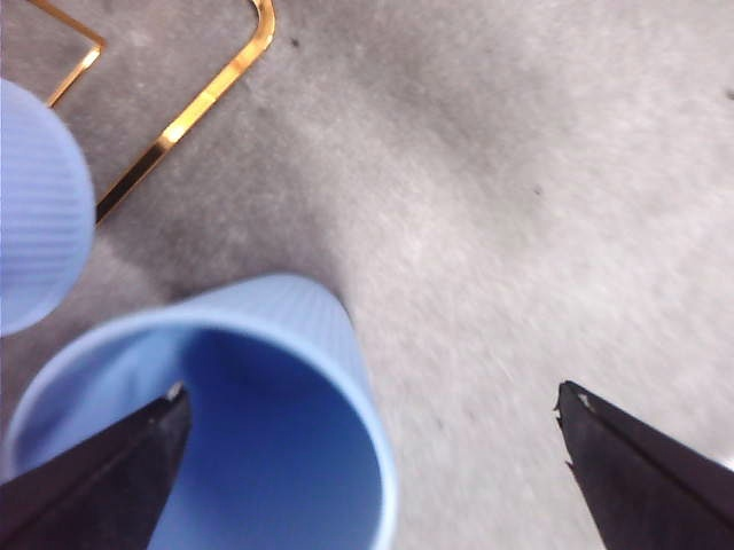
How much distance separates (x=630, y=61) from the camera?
0.650ft

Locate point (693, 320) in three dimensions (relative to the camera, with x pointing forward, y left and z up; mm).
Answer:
(216, -131, -18)

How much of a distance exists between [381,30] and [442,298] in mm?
107

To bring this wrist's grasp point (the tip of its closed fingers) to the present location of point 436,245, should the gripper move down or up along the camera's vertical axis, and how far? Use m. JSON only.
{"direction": "up", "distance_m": 0.042}

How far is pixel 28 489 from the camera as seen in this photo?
80 millimetres

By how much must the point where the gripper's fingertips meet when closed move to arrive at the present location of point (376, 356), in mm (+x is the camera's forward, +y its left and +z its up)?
(97, 1, -5)

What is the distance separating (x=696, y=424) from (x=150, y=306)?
23.7 cm

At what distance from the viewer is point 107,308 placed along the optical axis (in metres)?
0.217

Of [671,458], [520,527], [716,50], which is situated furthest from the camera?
[520,527]

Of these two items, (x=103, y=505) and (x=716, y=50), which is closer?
(x=103, y=505)

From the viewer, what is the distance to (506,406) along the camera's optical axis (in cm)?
22.4

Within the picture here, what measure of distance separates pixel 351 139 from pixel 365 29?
4.0 centimetres

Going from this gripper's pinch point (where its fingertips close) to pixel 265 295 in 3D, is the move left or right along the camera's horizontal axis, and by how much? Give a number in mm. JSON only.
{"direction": "left", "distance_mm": 38}

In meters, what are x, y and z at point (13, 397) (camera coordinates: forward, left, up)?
(0.226, 0.157, -0.053)

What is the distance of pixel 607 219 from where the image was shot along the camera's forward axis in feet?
0.686

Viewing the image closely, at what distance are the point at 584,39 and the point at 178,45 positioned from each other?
0.153 meters

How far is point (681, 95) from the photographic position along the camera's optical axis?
0.657 ft

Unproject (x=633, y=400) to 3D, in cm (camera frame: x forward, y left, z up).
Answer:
(22.3, -11.0, -5.3)

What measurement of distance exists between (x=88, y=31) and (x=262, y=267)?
0.109 metres

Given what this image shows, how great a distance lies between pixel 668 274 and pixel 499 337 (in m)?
0.072

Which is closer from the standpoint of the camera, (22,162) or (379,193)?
(22,162)

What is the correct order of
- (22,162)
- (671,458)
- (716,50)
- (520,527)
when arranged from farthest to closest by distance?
(520,527), (716,50), (22,162), (671,458)

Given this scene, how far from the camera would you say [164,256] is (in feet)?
0.698

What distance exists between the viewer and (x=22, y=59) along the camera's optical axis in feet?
0.654

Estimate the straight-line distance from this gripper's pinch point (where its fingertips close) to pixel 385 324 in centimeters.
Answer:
9.5

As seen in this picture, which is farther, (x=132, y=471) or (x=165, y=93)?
(x=165, y=93)

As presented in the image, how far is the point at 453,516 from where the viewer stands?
233 mm
